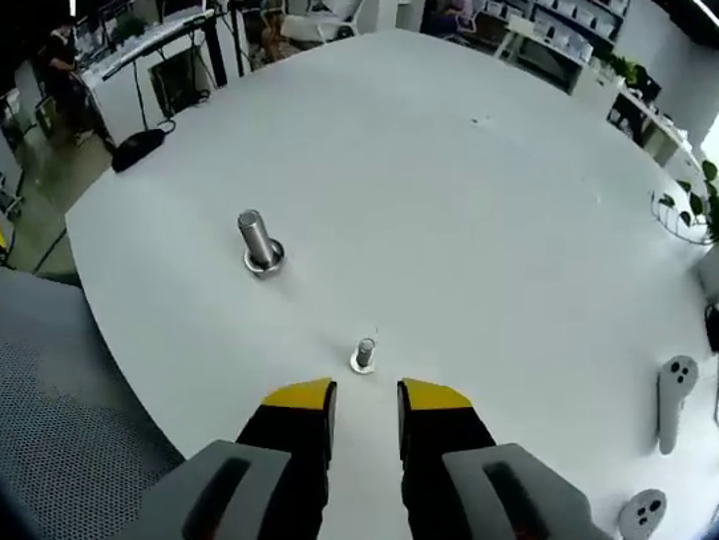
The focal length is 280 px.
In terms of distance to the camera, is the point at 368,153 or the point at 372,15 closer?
the point at 368,153

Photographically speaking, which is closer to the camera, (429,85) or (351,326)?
(351,326)

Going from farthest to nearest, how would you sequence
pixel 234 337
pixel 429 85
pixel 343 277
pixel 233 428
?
1. pixel 429 85
2. pixel 343 277
3. pixel 234 337
4. pixel 233 428

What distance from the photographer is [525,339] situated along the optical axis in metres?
0.224

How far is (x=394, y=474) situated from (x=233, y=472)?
0.559ft

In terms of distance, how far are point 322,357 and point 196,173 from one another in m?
0.291

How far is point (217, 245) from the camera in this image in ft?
0.852

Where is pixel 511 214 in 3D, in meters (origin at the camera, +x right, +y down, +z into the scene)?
(0.183, -0.064, 0.299)

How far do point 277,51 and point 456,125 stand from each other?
2.347 meters

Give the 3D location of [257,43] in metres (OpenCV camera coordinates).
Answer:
(-0.983, -2.169, 1.910)

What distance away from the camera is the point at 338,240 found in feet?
0.879

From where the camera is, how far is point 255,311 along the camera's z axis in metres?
0.229

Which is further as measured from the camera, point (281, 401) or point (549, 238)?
point (549, 238)

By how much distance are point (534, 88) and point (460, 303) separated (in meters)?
0.774

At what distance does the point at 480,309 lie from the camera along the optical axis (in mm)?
239

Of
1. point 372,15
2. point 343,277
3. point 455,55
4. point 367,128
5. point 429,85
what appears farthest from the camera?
point 372,15

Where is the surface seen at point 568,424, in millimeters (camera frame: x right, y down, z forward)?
(197, 150, 180)

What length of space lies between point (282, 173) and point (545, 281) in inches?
12.80

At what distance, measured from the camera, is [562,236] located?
0.289m

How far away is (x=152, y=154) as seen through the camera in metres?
0.342

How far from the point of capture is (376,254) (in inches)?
10.31

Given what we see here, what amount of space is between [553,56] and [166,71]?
5429 mm

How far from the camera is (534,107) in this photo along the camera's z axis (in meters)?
0.490
